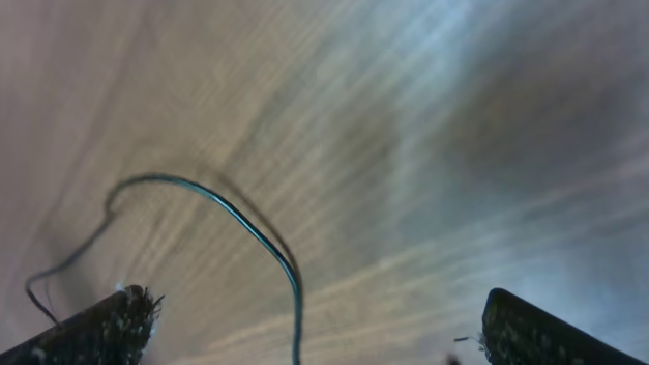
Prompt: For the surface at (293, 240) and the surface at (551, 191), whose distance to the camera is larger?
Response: surface at (293, 240)

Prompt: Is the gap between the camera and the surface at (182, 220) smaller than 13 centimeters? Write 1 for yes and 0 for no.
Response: 0

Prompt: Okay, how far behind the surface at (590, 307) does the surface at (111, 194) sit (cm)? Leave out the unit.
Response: 13.9

